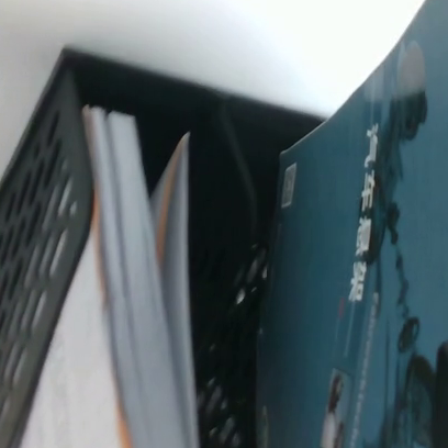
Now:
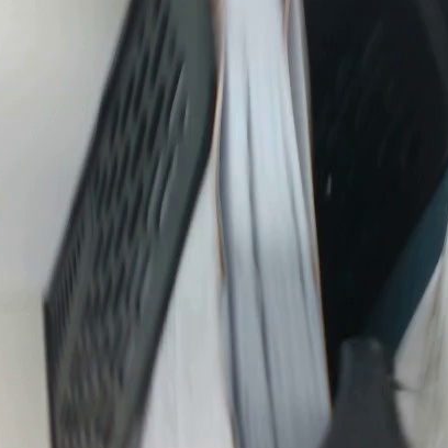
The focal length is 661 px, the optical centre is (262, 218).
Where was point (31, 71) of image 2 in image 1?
out of view
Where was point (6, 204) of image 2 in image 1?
out of view
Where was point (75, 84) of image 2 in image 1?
out of view
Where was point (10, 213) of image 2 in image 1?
out of view
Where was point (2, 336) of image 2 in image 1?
out of view
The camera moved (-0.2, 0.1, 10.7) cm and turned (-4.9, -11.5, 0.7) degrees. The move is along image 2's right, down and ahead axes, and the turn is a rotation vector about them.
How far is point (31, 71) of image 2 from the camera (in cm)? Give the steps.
Same point in image 1: out of view, so can't triangulate
Depth ≈ 27.7 cm
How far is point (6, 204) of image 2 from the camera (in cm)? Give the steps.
Same point in image 1: out of view, so can't triangulate
Depth ≈ 34.5 cm
